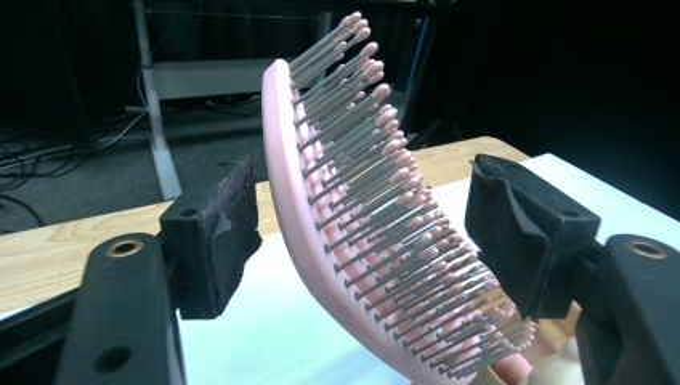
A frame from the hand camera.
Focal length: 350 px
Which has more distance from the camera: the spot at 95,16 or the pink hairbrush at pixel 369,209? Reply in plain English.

Out of the pink hairbrush at pixel 369,209 and the spot at 95,16, the one further from the camera is the spot at 95,16.

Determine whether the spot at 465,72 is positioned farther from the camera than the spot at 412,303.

Yes

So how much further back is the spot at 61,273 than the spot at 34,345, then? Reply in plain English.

The front-to-back separation from the spot at 34,345 back to the spot at 61,273 is 0.183 m.

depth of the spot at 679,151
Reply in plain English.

Relative to the camera, the spot at 679,151 sits at a depth of 0.738 m.

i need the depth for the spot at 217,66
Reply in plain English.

The estimated depth of the spot at 217,66 from the camera is 1.487 m.

